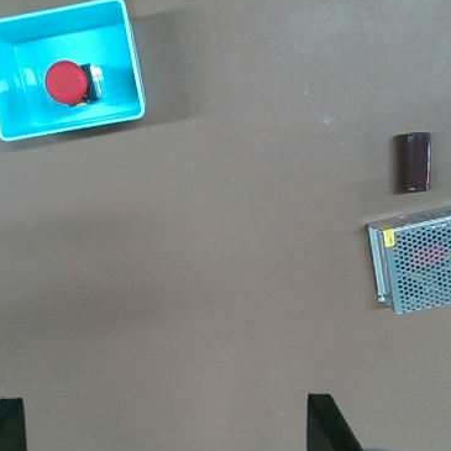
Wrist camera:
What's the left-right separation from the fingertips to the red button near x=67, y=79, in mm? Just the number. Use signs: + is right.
-109

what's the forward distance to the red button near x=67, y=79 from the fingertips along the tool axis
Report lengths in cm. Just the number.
28.4

